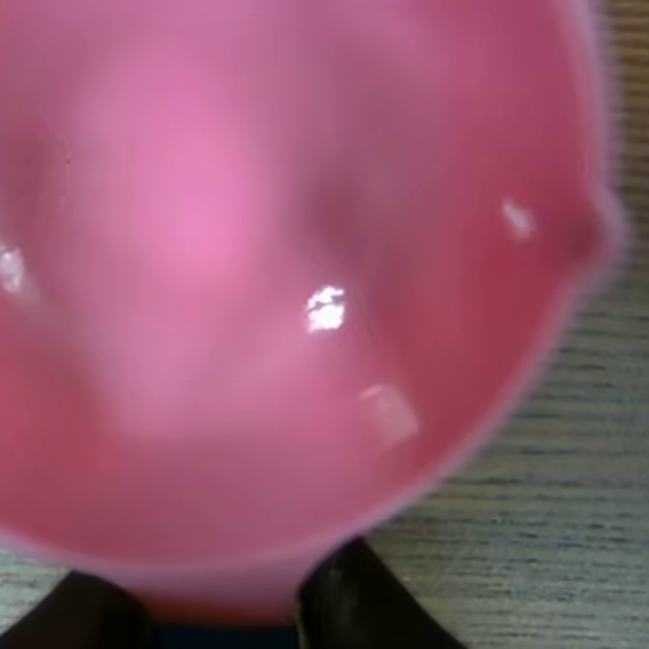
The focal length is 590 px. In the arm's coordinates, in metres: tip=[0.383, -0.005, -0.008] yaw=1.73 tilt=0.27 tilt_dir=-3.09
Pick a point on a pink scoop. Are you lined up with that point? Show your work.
Pink scoop: pixel (159, 255)
Where the gripper would land: (237, 532)
Error right in the image ≈ -0.011 m
Error up in the image ≈ 0.045 m
Image right, in the arm's axes = (cos(yaw), sin(yaw)) = (cos(1.73), sin(1.73)) = (-0.159, 0.987)
Image up, in the arm's axes = (-sin(yaw), cos(yaw)) = (-0.987, -0.159)
Move = error right * image right + error up * image up = -0.011 * (-0.159, 0.987) + 0.045 * (-0.987, -0.159) = (-0.043, -0.018) m
Target = tip + move = (0.383, -0.005) + (-0.043, -0.018) = (0.340, -0.023) m
Length of the move = sqrt((-0.043)^2 + (-0.018)^2) = 0.047 m
Lined up (within 0.02 m)? 0.047 >= 0.02, so no
